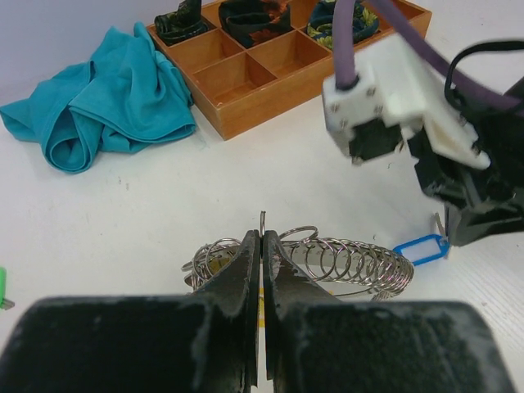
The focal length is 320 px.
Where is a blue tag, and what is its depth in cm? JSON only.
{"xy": [439, 237], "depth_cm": 29.0}
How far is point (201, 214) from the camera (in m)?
0.332
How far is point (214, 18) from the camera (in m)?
0.503
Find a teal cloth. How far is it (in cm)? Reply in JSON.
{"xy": [123, 101], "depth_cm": 38.4}
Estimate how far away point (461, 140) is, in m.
0.147
